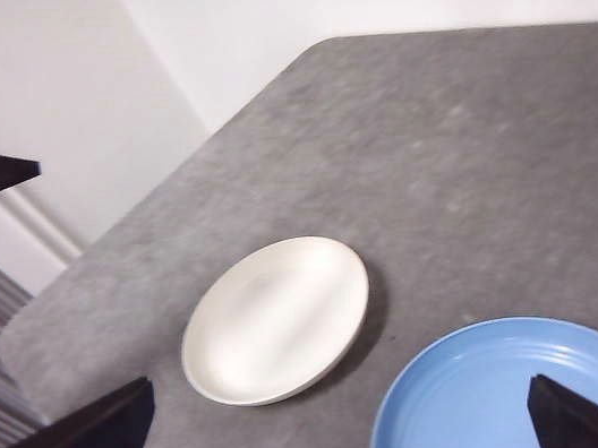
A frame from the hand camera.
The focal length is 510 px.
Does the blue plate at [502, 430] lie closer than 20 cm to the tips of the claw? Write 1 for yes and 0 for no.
0
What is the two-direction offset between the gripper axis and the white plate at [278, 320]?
left 6.4 cm, then down 16.2 cm
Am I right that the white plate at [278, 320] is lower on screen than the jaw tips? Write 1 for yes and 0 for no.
0
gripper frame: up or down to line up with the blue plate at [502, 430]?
down
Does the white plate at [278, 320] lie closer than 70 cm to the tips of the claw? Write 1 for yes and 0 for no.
1
